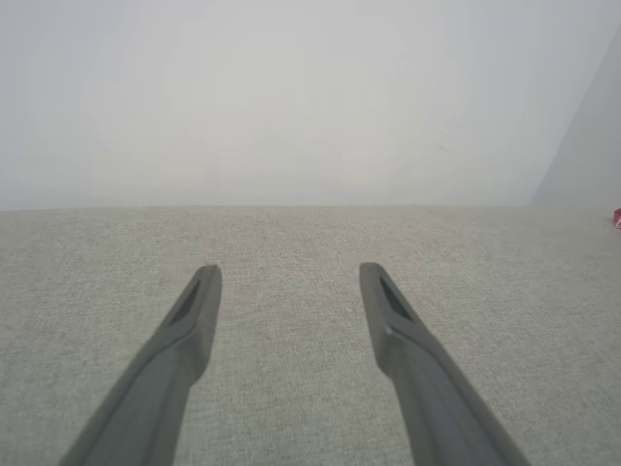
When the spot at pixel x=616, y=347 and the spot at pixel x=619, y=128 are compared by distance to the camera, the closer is the spot at pixel x=616, y=347.
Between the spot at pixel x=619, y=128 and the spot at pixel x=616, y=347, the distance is 556 millimetres.
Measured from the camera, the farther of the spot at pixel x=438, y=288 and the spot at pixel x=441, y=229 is the spot at pixel x=441, y=229.
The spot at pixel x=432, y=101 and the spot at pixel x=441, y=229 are 286 millimetres apart.
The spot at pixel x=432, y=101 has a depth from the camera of 540 millimetres.
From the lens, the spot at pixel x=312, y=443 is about 173 millimetres away.
